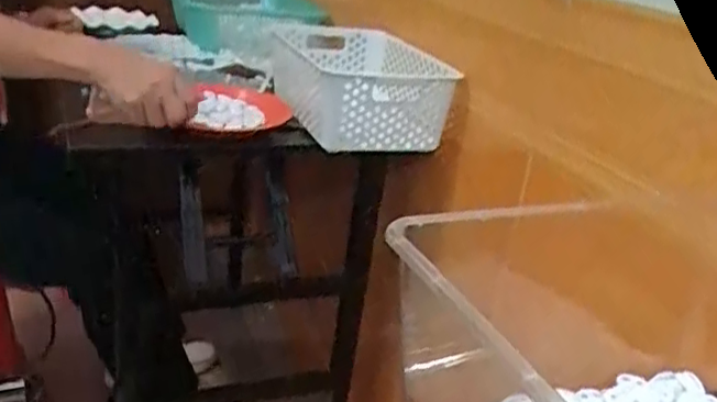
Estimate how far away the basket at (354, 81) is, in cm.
109.0
